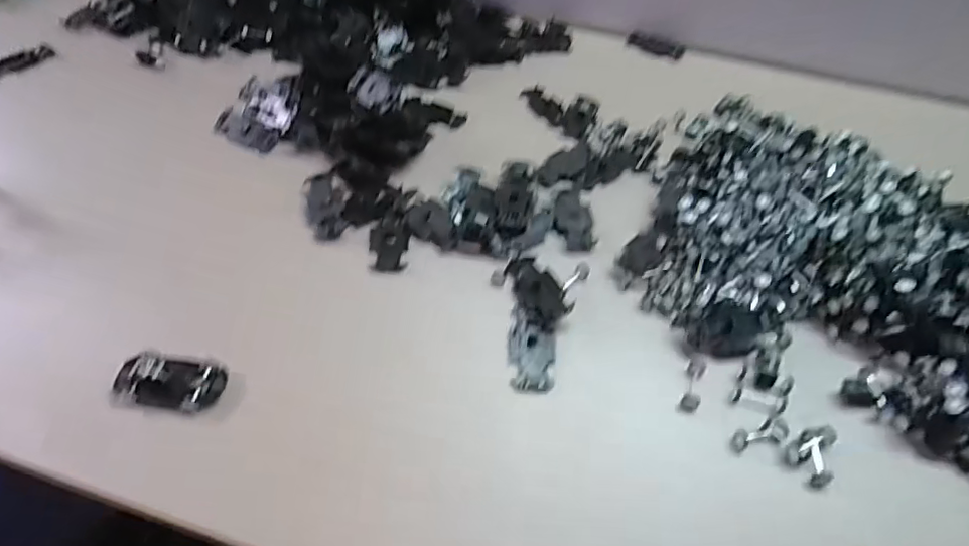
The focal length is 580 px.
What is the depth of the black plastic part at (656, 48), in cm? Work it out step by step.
Edges: (627, 37), (683, 54)
Actual size ≈ 6.7 cm
Apparent size = √((683 - 627)² + (54 - 37)²) = 59 px
Distance from the camera = focal length × actual size / apparent size = 580 × 6.7 / 59 = 65.9 cm
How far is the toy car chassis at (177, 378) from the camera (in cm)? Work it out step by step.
Edges: (116, 374), (224, 390)
Actual size ≈ 6.6 cm
Apparent size = √((224 - 116)² + (390 - 374)²) = 109 px
Distance from the camera = focal length × actual size / apparent size = 580 × 6.6 / 109 = 35.1 cm
